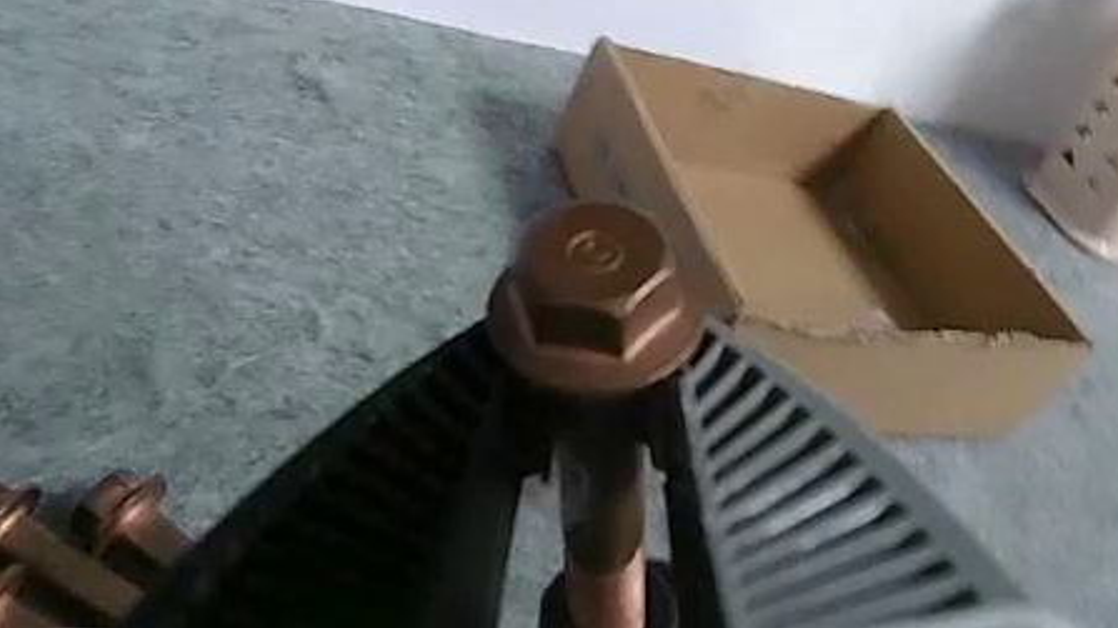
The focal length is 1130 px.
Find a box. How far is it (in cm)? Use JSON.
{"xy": [816, 221], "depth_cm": 51.2}
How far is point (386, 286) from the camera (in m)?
0.348
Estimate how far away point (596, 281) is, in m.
0.113
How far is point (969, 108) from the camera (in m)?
0.705
